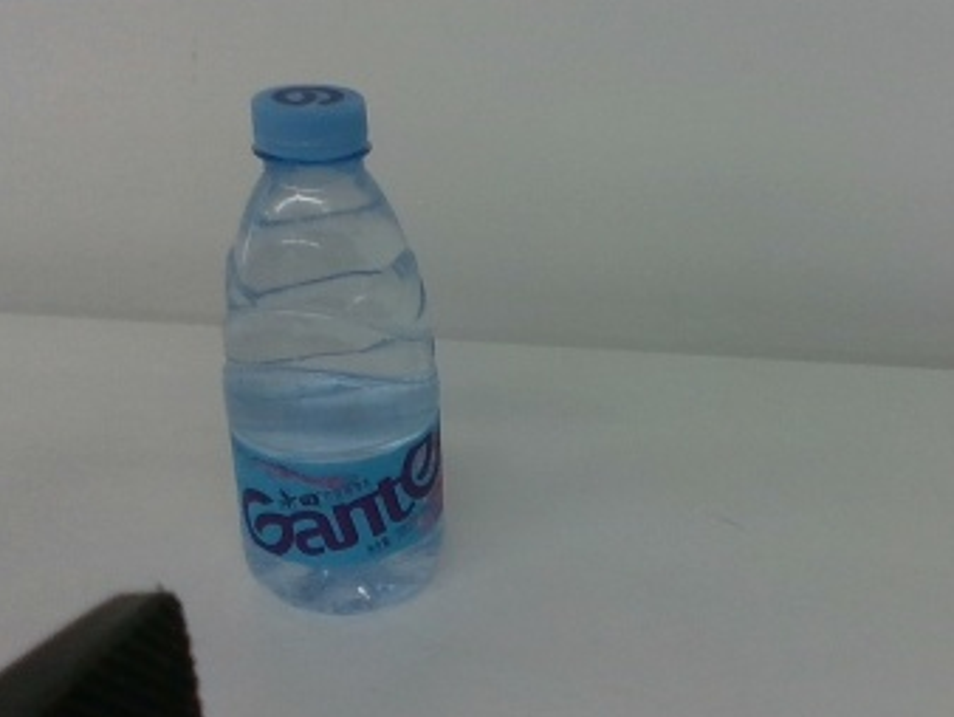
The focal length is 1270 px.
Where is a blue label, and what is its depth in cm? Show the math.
Position in the image: (334, 512)
Edge pixels: (241, 505), (441, 493)
Span in the image = sqrt((441 - 241)**2 + (505 - 493)**2) = 200 px
Real span ~ 6.5 cm
Depth = focal length * real span / span in the image = 1270 * 6.5 / 200 = 41.3 cm
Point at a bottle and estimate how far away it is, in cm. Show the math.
Position in the image: (325, 326)
Edge pixels: (303, 85), (351, 610)
Span in the image = sqrt((351 - 303)**2 + (610 - 85)**2) = 527 px
Real span ~ 17.1 cm
Depth = focal length * real span / span in the image = 1270 * 17.1 / 527 = 41.2 cm
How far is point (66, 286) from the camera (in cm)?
65.8
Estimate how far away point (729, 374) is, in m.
0.60
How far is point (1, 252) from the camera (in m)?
0.65
